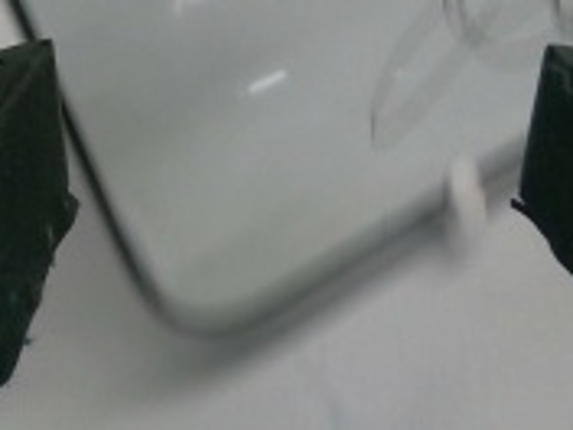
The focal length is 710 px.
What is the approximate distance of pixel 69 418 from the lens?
0.226 metres

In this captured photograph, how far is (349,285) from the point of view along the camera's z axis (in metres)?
0.260

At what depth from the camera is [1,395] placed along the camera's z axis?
0.744 feet

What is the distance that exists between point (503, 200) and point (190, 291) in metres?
0.140

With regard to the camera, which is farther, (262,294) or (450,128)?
(450,128)

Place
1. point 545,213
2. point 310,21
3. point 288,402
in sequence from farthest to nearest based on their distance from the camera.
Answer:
point 288,402 → point 310,21 → point 545,213

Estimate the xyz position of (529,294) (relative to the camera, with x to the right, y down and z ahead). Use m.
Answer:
(0.088, 0.029, 0.265)

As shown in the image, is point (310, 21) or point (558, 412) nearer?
point (310, 21)

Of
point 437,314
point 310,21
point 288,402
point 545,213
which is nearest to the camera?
point 545,213

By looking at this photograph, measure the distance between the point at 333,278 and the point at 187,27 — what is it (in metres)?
0.111

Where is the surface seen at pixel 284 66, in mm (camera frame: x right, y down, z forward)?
(-1, -45, 209)

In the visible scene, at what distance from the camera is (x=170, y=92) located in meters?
0.194

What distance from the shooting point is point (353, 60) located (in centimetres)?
22.1

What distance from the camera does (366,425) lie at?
235 mm

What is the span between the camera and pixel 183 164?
0.657 ft

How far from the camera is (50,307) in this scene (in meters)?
0.244

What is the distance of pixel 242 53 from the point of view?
0.662ft

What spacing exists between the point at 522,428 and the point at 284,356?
0.264 feet

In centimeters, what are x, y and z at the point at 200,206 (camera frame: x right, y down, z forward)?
(-2.5, -0.3, 20.5)

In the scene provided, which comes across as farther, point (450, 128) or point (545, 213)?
point (450, 128)

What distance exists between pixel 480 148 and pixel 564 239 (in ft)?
0.518

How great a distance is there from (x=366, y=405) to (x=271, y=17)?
0.421 feet
